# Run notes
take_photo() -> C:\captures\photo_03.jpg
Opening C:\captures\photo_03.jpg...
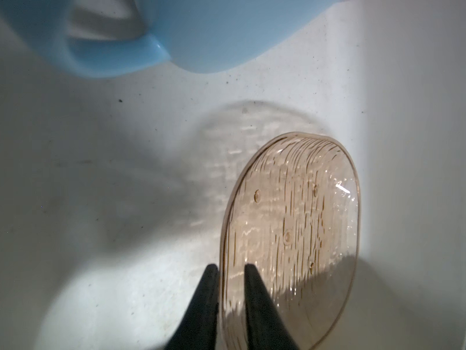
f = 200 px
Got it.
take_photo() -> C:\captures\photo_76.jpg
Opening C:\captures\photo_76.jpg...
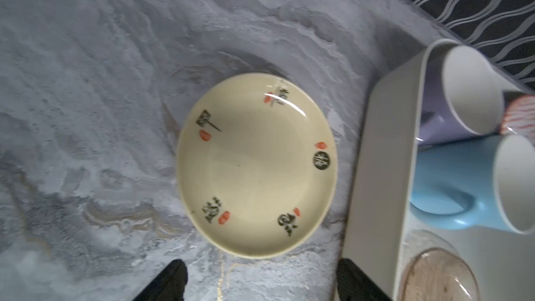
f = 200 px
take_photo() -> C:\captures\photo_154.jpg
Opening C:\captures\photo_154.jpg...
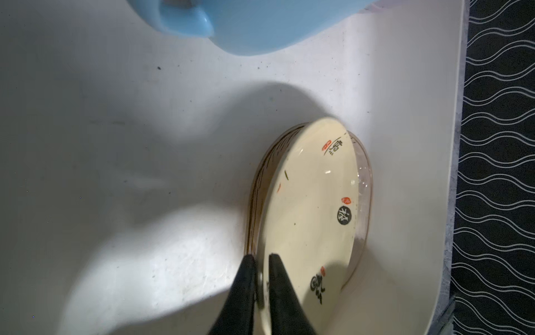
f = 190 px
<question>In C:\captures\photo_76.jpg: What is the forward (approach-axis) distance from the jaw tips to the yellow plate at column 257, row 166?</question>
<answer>around 10.4 centimeters</answer>
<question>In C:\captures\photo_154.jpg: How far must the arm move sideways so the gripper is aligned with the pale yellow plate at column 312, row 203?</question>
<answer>right 4.2 centimeters</answer>
